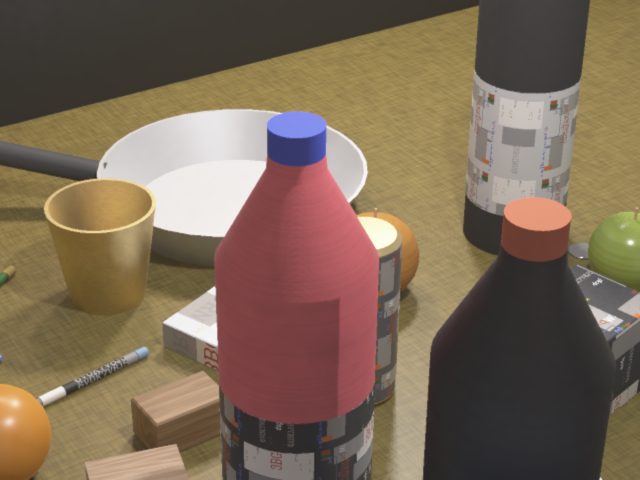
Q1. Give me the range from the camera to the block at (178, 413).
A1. 92.8cm

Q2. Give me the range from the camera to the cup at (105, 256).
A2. 104.7cm

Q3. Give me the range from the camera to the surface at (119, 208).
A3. 111.1cm

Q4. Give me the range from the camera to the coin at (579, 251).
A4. 117.2cm

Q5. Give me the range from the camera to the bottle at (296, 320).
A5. 69.0cm

